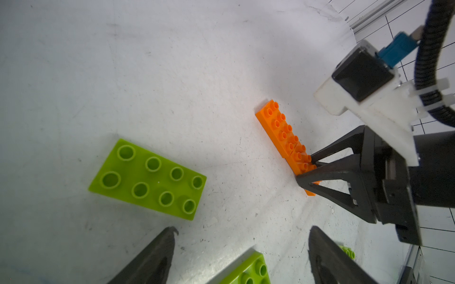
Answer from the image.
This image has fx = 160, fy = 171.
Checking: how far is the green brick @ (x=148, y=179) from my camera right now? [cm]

10.0 cm

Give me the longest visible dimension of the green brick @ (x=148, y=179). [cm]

6.3 cm

